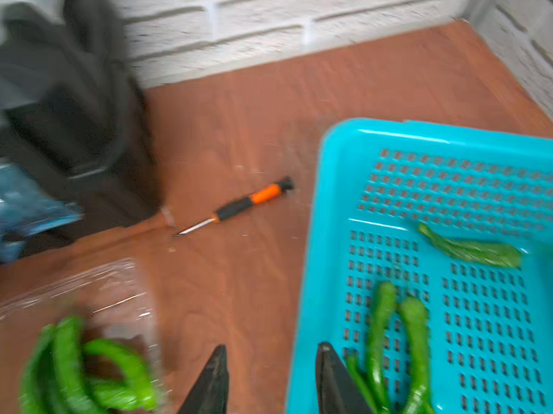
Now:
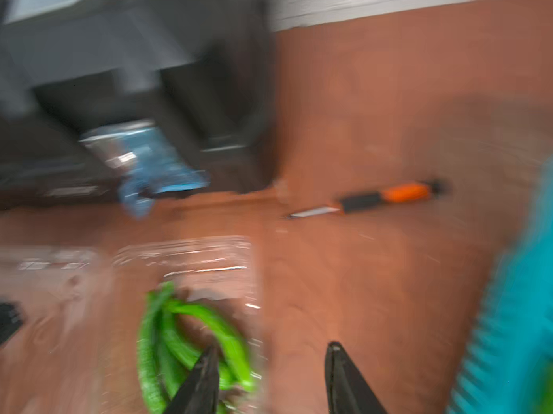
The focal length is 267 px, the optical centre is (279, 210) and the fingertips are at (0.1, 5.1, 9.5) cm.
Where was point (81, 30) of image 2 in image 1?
out of view
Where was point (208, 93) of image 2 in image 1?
[59, 128]
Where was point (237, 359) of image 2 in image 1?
[137, 377]
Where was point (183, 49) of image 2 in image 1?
[26, 91]
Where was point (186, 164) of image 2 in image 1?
[51, 197]
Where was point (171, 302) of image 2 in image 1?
[60, 334]
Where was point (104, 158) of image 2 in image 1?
out of view
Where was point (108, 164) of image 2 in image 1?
out of view
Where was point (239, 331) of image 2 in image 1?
[140, 353]
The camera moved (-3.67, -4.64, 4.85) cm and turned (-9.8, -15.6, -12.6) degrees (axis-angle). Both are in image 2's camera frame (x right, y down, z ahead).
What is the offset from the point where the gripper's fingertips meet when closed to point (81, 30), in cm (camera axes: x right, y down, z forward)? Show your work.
Match in image 1: out of view, so can't triangulate
Estimated depth ~ 12.0 cm
Right of the camera ~ -8.9 cm
Down from the camera ~ -7.6 cm
From the fingertips = (right, down, depth) - fingertips = (-8.9, -7.6, 12.0) - (0.1, 5.1, 9.5) = (-9.0, -12.7, 2.5) cm
Between the fingers? no
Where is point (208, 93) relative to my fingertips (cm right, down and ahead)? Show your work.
Match in image 1: (59, 128)
Lens distortion: small
Without the rotation = (59, 128) rotated by (9.8, 15.6, 12.6) degrees = (174, 56)
Parallax in y = 56 - 93 = -37 px
Pixels from centre = 56 - 210 = -154 px
Depth = (focal length * move down - pixels from centre * move ahead) / parallax = (267 * (-4.64) - (-154) * 4.85) / (-37) = (-1238.88 - (-746.9)) / (-37) = -491.98 / (-37) = 13.3 cm
Right of the camera ~ -3.5 cm
Down from the camera ~ -5.5 cm
From the fingertips = (right, down, depth) - fingertips = (-3.5, -5.5, 13.3) - (0.1, 5.1, 9.5) = (-3.6, -10.6, 3.8) cm
Between the fingers? no
